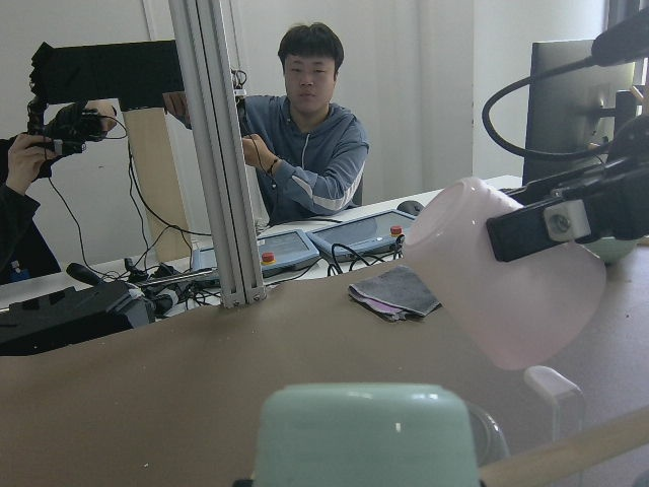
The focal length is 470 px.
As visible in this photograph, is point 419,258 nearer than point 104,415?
Yes

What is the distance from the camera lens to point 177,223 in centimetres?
125.7

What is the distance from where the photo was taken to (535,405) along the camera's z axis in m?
0.466

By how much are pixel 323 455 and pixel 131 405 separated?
1.620 ft

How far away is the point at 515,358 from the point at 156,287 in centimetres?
88.9

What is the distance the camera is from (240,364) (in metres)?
0.584

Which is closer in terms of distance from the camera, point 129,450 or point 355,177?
point 129,450

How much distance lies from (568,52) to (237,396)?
90.1 cm

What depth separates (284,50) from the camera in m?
1.573

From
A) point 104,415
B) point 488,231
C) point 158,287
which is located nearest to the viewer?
point 488,231

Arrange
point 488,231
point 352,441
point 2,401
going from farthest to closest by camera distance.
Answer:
point 2,401, point 488,231, point 352,441

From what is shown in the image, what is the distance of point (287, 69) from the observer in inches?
63.03

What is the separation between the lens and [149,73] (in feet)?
3.733

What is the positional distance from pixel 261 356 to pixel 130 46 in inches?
34.52

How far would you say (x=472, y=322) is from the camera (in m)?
0.237

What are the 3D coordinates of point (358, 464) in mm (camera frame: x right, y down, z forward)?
(7, 48, 104)

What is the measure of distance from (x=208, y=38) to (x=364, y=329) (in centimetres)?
43.5

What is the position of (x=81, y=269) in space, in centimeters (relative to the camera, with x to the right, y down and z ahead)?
(-53.0, 5.0, 102.7)

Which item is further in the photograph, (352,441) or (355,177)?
(355,177)

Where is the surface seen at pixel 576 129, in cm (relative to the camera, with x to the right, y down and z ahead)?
(55.3, -25.7, 103.5)

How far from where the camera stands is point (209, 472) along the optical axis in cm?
42.5

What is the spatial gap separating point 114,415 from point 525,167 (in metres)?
0.853

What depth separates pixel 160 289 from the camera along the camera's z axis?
1000 mm
